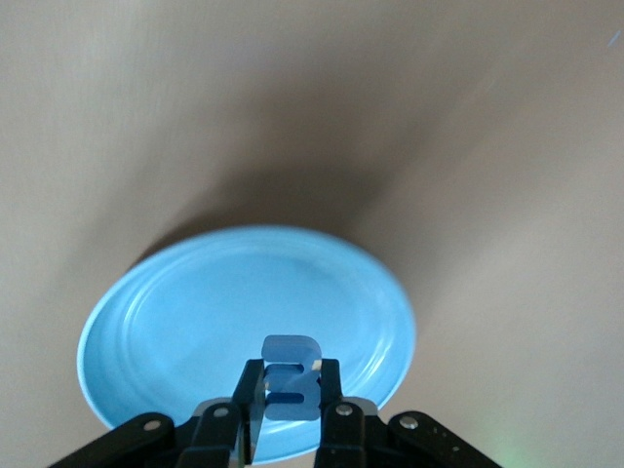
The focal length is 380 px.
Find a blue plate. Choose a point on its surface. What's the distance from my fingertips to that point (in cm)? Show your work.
Where the fingertips would meet: pixel (291, 381), depth ≈ 16.4 cm
Blue plate: pixel (170, 336), depth ≈ 23.0 cm
Forward = object depth − fingertip depth = 23.0 − 16.4 = 6.6 cm
Right of the fingertips ≈ -7.8 cm
Down from the fingertips ≈ -0.2 cm
Straight-line distance = √(forward² + right² + down²) = √(6.6² + (-7.8)² + (-0.2)²) = 10.2 cm
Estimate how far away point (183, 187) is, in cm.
19.4
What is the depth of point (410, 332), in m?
0.23
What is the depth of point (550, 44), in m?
0.19
